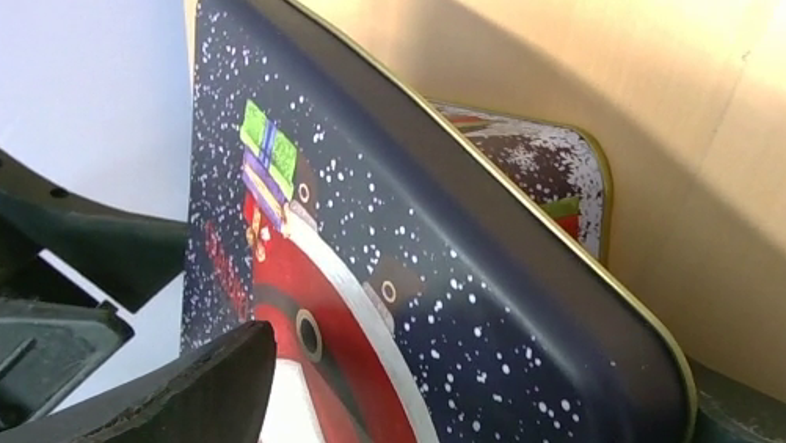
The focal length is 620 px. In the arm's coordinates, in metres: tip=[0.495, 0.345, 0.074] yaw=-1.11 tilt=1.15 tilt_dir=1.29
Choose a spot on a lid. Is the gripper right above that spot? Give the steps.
Lid: at (422, 340)
Where the gripper would land: (435, 329)
Gap right in the image ≈ 0.033 m (measured parallel to the ground, though from here the point appears left of the landing spot)
Gap up in the image ≈ 0.012 m
Image right, in the arm's axes = (cos(yaw), sin(yaw)) = (cos(-1.11), sin(-1.11)) = (0.445, -0.896)
Image up, in the arm's axes = (-sin(yaw), cos(yaw)) = (0.896, 0.445)
Move = gap right * image right + gap up * image up = 0.033 * (0.445, -0.896) + 0.012 * (0.896, 0.445) = (0.025, -0.024) m
Goal = tip + move = (0.495, 0.345) + (0.025, -0.024) = (0.520, 0.321) m
Distance to move = sqrt(0.025^2 + (-0.024)^2) = 0.035 m
Lined up (within 0.02 m)? 0.035 >= 0.02, so no
